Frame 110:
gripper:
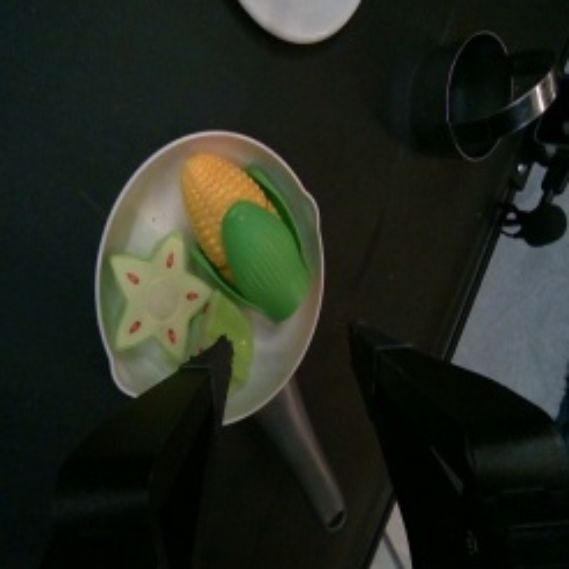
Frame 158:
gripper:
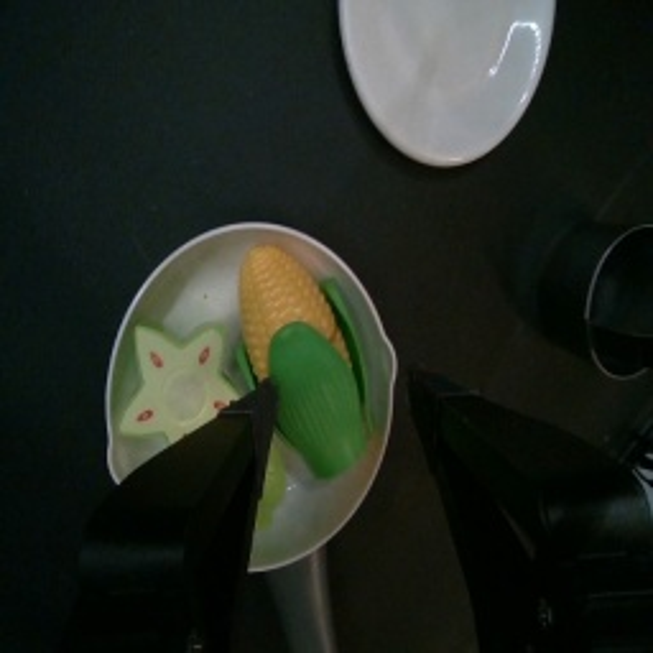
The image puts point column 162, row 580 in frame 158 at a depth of 0.069 metres.
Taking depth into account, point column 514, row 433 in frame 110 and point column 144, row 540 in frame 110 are 0.075 metres apart.
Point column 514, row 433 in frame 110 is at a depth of 0.072 metres.
